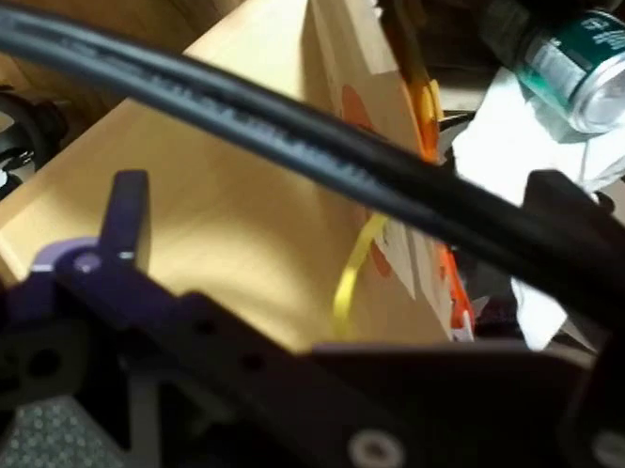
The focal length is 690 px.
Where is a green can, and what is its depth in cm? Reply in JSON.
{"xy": [576, 54], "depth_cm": 36.7}
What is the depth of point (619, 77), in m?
0.36
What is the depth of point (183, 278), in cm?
68.3
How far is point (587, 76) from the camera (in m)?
0.36
